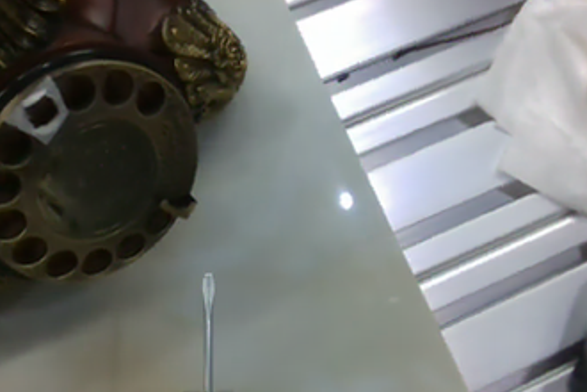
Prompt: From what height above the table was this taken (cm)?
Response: The camera is at 35.9 centimetres.

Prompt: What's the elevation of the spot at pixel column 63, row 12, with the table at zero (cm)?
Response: Its height is 9.9 centimetres.

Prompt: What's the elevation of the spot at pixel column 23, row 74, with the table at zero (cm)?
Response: It's 11.0 centimetres up.

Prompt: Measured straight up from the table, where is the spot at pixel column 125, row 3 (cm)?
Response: Its height is 6.4 centimetres.

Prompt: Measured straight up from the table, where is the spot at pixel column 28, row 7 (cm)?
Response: It's 11.0 centimetres up.

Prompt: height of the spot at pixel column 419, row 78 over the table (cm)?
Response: Its height is 0.0 centimetres.

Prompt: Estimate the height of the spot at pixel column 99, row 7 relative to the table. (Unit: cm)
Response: It's 7.6 centimetres up.

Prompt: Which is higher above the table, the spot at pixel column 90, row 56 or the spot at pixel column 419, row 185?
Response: The spot at pixel column 90, row 56 is higher.

